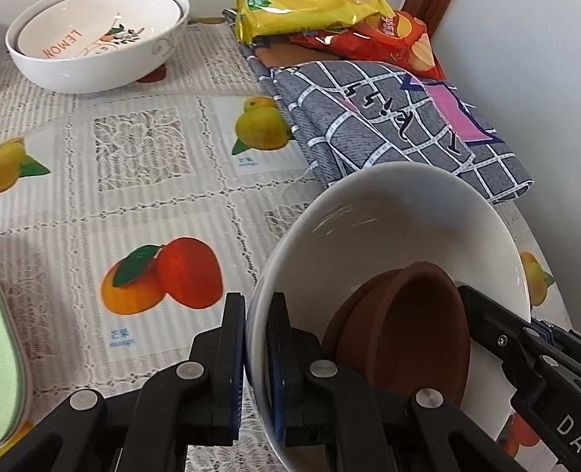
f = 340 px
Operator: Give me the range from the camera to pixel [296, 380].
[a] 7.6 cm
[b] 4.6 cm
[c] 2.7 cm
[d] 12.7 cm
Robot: a
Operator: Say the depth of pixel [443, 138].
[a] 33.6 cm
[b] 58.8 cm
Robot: a
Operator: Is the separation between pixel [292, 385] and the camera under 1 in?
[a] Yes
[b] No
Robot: b
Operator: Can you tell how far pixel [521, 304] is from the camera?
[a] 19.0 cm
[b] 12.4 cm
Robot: b
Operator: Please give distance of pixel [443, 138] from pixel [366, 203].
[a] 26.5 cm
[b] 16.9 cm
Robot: a
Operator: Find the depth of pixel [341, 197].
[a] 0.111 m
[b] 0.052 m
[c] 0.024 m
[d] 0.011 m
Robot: a
